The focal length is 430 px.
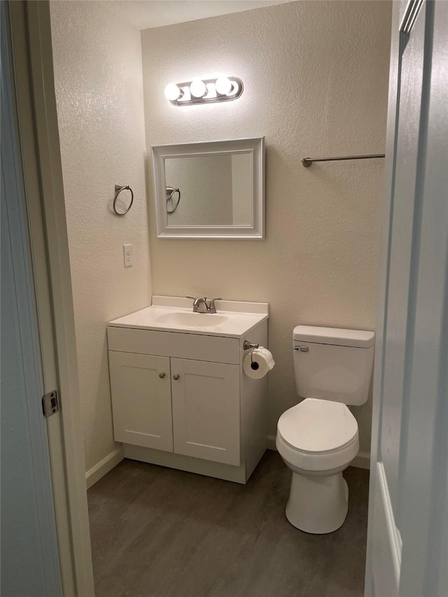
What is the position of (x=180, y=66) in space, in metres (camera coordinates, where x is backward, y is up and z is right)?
(-2.51, 1.36, -0.25)

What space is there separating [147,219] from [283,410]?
1466mm

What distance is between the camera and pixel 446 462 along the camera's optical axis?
0.40 metres

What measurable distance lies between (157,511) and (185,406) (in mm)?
526

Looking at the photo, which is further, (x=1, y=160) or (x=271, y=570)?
(x=271, y=570)

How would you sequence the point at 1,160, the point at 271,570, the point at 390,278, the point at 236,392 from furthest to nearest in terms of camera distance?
the point at 236,392 → the point at 271,570 → the point at 1,160 → the point at 390,278

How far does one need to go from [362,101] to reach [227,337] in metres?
1.39

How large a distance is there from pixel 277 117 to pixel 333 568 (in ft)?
7.23

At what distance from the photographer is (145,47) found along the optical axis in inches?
101

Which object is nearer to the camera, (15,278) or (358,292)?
(15,278)

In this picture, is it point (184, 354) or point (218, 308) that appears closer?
point (184, 354)

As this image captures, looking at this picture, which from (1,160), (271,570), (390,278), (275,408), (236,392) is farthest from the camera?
(275,408)

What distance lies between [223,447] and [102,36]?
223 cm

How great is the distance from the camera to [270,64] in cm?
234

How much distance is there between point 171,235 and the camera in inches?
106

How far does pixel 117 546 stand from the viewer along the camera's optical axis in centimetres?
189

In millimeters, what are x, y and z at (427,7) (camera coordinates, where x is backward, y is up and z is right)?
(-498, 338, 236)

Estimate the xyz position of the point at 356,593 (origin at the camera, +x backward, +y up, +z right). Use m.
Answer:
(-1.65, -1.14, 0.51)

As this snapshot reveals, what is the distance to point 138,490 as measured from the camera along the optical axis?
228cm

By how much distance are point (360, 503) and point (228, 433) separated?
75cm

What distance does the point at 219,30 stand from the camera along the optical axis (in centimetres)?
240

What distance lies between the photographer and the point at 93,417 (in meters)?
2.33

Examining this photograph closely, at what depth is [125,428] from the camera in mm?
2467
